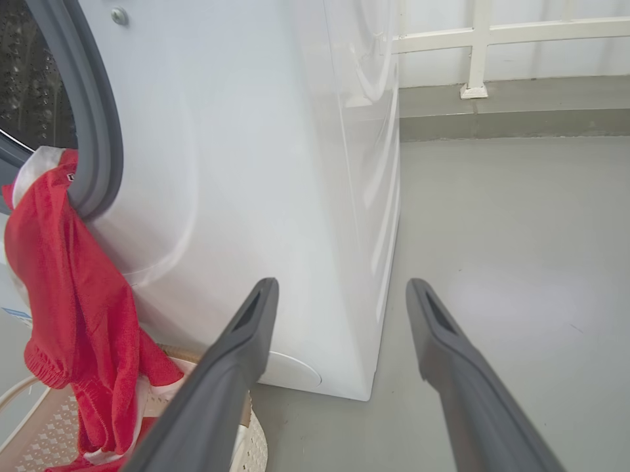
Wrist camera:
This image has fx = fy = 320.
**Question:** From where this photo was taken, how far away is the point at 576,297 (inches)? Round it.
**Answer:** Around 19in

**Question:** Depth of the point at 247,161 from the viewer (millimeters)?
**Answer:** Around 201mm

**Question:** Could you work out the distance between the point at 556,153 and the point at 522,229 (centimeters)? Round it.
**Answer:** Around 36cm

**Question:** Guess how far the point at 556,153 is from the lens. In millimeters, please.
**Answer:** Around 830mm

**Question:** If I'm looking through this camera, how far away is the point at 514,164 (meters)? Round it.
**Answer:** Around 0.83m

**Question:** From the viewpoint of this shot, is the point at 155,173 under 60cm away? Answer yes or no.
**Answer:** Yes

